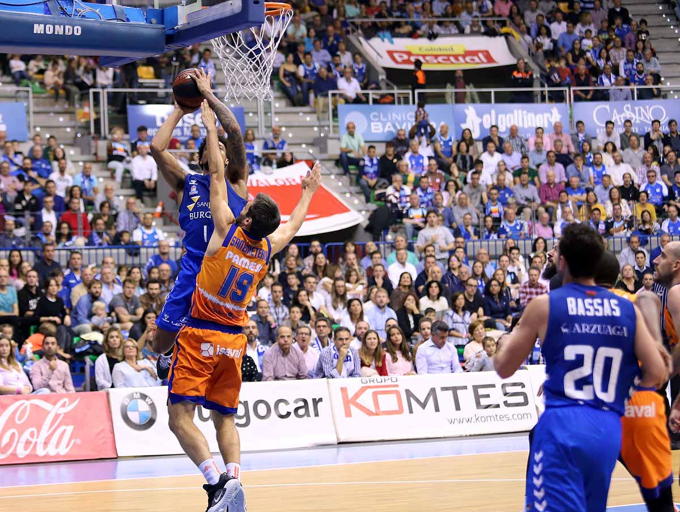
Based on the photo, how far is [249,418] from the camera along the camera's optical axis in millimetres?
12664

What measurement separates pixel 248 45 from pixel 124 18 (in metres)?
3.65

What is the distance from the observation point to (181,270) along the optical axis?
759cm

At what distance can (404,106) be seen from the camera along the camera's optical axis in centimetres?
2184

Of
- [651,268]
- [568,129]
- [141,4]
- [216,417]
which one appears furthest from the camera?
[568,129]

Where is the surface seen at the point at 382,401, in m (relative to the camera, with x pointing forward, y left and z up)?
(13.29, -0.54, -1.88)

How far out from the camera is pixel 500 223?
64.6 ft

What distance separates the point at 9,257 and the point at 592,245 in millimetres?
11960

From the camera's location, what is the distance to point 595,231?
492 centimetres

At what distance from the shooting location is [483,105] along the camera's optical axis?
2238cm

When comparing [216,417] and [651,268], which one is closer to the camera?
[216,417]

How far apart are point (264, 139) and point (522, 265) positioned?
5888mm

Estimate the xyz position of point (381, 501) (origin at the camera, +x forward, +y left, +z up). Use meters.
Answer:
(8.30, -0.33, -1.98)

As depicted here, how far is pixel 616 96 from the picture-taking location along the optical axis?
23.7 metres

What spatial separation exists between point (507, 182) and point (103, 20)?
1339cm

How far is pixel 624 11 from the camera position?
2706cm

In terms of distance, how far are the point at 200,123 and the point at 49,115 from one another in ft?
10.3

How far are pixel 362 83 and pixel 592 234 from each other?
1875 cm

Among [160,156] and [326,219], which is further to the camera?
[326,219]

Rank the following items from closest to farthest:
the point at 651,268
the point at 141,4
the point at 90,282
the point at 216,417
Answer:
1. the point at 216,417
2. the point at 141,4
3. the point at 90,282
4. the point at 651,268

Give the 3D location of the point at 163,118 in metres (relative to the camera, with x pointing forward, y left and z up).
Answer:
(19.47, 3.34, 2.59)

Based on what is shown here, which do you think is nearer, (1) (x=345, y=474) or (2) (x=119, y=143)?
(1) (x=345, y=474)

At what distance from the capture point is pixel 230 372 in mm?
7242
